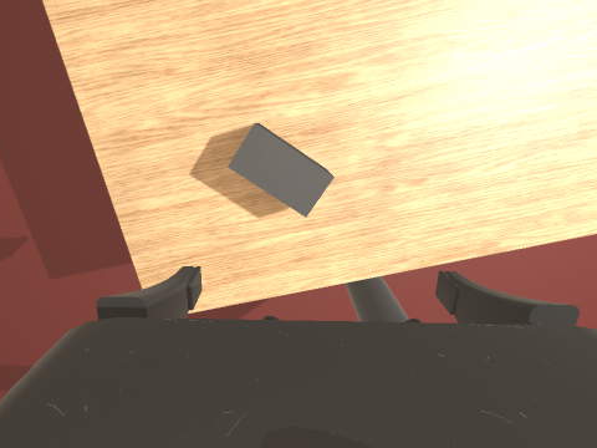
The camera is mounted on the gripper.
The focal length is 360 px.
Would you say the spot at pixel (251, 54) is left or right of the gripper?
left

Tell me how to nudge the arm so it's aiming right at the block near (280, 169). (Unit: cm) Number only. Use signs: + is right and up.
[-2.0, +0.1]

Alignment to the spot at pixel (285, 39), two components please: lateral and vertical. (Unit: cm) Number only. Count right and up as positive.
[-1.5, +13.5]

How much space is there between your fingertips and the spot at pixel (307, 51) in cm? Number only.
34.6

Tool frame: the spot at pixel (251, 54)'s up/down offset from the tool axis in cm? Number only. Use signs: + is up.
+12.0

